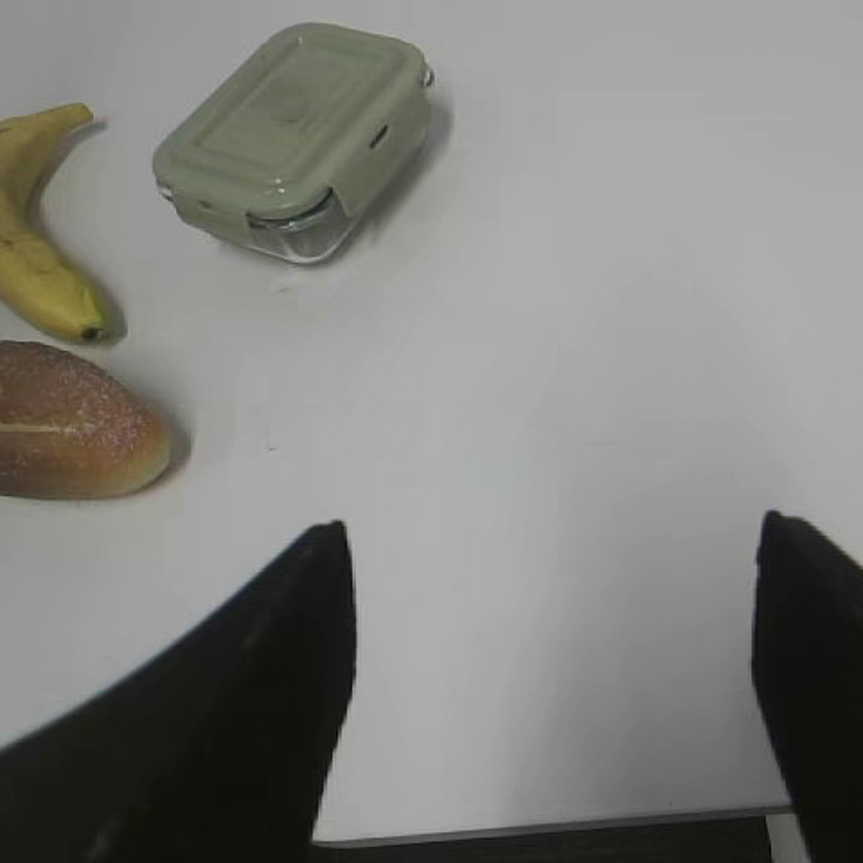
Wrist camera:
**Question:** Which side edge of the image, left or right, would the banana reach if pushed sideways along the longest route out? Format: JSON
**Answer:** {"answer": "right"}

**Question:** Would the right arm have the shorter reach to the banana, if arms stood at the photo's left and right edges? Format: JSON
**Answer:** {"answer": "no"}

